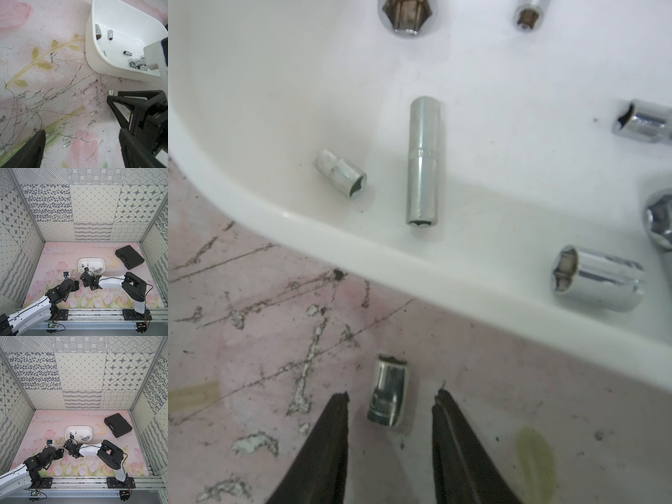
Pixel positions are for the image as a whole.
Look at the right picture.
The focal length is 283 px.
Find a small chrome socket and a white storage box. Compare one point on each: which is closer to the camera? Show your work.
Small chrome socket: pixel (388, 391), depth ~ 9.7 cm
White storage box: pixel (293, 223), depth ~ 4.8 cm
Comparison: 4.8 < 9.7
Closer: white storage box
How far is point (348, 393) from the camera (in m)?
0.109
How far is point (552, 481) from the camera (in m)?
0.100
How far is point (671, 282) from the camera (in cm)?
10.2
